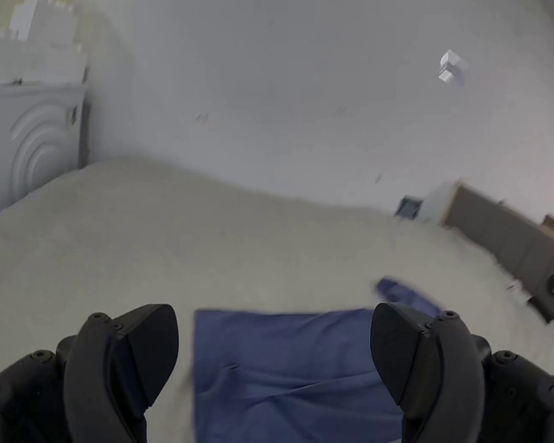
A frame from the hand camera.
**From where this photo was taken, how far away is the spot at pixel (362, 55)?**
roughly 97.3 cm

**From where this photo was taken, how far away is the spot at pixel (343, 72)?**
roughly 100.6 cm

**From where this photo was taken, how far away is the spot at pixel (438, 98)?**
roughly 111.3 cm

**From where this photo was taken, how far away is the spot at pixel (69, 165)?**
roughly 83.2 cm

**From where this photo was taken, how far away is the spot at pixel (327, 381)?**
roughly 35.5 cm

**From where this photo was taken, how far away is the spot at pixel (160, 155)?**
roughly 106.8 cm

